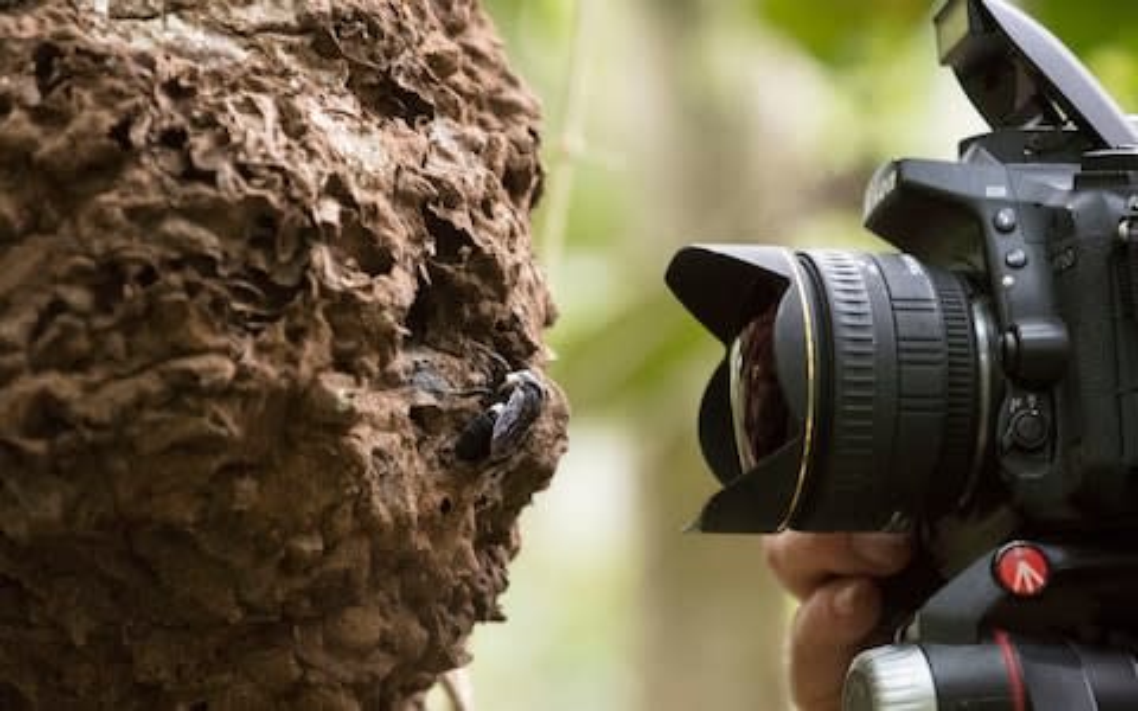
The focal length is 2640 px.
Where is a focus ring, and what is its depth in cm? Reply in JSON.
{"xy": [852, 396], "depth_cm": 71.9}
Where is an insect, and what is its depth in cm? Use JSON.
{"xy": [503, 420], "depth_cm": 67.7}
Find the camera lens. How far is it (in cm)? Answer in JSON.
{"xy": [835, 387], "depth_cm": 72.0}
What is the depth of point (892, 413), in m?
0.723
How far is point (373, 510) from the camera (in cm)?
65.4
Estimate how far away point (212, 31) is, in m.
0.666
